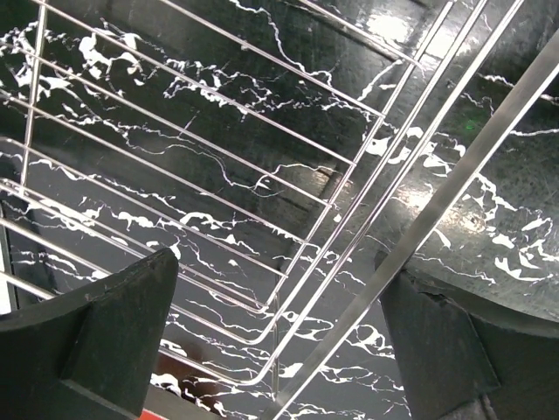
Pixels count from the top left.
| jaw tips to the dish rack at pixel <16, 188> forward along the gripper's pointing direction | 110 millimetres |
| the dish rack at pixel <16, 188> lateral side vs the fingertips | left |
